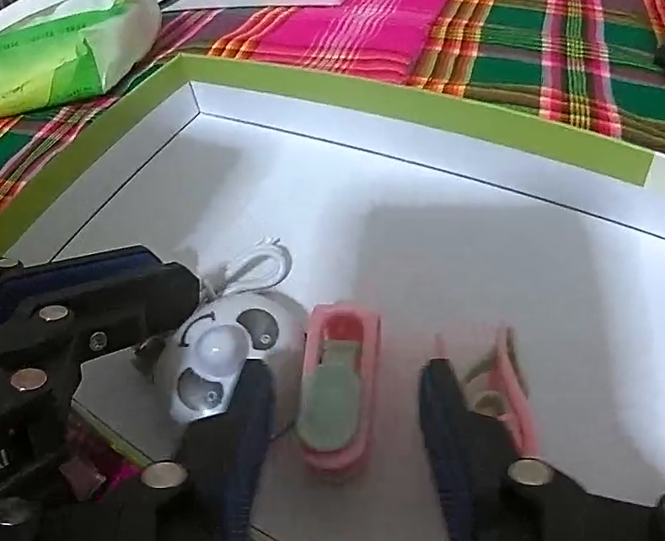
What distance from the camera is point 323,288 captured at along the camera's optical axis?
170mm

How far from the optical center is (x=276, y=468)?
134mm

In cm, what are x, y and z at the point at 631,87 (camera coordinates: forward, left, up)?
(22.7, -15.7, 9.4)

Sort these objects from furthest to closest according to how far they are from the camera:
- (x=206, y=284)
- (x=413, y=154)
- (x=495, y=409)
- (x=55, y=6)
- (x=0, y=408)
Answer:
(x=55, y=6) > (x=413, y=154) > (x=206, y=284) > (x=495, y=409) > (x=0, y=408)

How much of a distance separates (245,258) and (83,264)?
63 millimetres

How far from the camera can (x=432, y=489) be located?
0.125 m

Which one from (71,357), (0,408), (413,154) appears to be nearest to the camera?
(0,408)

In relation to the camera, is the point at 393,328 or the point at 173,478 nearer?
the point at 173,478

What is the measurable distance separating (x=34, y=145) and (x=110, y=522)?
0.262 meters

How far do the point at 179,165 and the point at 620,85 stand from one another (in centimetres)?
22.5

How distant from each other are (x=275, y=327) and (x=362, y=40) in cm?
20.8

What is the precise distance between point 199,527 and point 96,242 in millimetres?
157

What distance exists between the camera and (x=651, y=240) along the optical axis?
16.0 cm

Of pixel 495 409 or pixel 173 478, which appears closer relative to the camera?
pixel 173 478

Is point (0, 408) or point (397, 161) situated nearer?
point (0, 408)

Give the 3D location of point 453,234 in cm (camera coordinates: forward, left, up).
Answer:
(17.5, -4.2, 1.2)

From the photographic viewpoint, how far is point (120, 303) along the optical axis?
0.123m

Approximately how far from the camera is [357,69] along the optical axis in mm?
261

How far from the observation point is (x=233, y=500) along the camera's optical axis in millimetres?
76

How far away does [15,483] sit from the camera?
7.3 cm

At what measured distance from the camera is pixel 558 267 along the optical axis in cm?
16.1

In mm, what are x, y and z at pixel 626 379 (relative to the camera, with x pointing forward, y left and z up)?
(133, -86, -33)

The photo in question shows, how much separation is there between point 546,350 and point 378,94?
0.107 m
